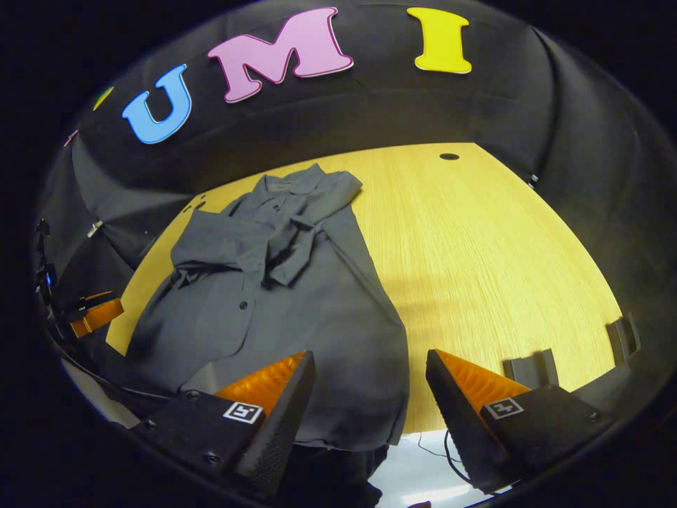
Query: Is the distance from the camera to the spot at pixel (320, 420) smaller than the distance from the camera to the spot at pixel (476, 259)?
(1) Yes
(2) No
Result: (1) Yes
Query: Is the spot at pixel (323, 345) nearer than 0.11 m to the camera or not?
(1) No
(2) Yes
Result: (1) No
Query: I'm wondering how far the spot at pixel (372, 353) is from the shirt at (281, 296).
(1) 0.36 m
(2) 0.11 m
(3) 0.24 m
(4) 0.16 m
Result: (4) 0.16 m
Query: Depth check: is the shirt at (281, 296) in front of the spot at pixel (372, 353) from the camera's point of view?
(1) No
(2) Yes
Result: (1) No
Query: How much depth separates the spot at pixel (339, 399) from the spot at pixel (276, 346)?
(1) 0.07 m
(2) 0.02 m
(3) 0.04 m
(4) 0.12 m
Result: (1) 0.07 m
